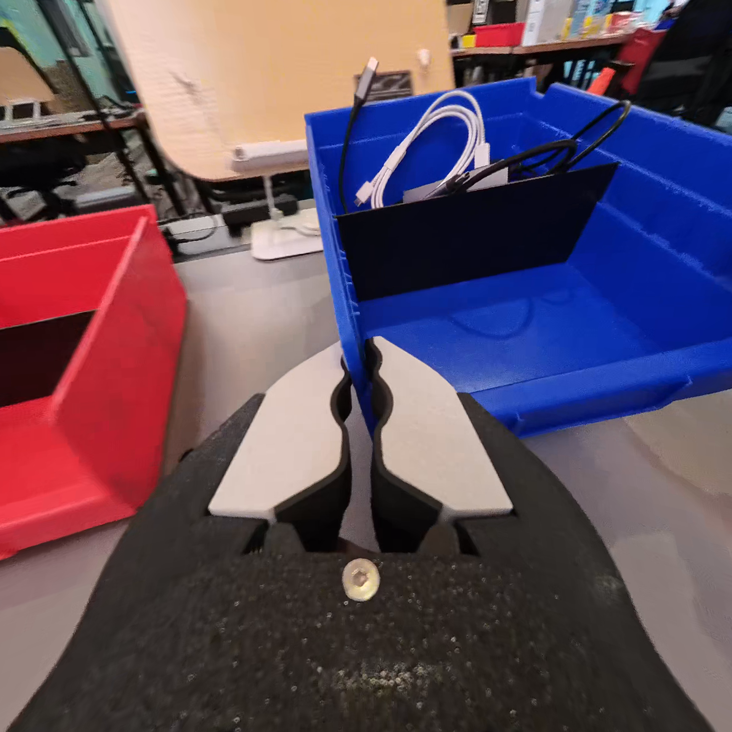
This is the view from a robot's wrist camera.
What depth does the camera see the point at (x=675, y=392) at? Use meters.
0.135 meters
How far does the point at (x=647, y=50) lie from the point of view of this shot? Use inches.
74.5 inches
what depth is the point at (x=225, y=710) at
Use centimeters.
3.7 centimeters
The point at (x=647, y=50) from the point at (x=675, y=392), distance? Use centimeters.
307.6 centimeters
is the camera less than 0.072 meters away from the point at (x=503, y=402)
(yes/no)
No
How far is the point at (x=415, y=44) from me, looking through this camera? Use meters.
0.352 meters
